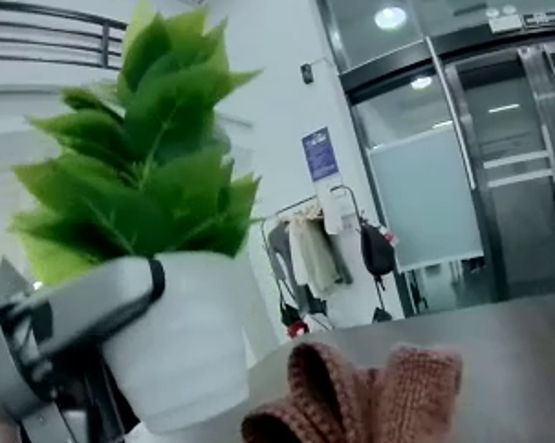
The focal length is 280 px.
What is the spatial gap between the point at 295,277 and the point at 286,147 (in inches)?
51.58

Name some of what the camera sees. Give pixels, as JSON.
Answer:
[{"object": "folded reddish-brown cloth", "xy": [370, 438]}]

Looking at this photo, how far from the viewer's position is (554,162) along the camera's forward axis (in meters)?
1.625

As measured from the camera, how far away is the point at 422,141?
240.0 cm

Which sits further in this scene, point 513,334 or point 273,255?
point 273,255

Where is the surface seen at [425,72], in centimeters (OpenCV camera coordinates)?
(120.7, -146.8, 235.3)

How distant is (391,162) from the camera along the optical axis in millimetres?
2596

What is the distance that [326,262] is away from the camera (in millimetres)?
2289

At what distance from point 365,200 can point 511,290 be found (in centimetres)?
159.4

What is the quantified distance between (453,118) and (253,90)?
79.19 inches

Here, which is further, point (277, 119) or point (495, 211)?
point (277, 119)

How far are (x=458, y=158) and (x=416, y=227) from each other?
29.47 inches

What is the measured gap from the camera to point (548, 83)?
64.83 inches

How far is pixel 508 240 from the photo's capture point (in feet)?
6.132

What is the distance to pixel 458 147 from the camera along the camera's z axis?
2172 millimetres

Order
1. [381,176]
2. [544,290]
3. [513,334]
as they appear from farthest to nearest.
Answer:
[381,176]
[544,290]
[513,334]

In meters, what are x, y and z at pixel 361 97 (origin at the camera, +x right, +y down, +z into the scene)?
(0.747, -1.264, 2.772)

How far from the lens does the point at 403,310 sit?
2433 mm
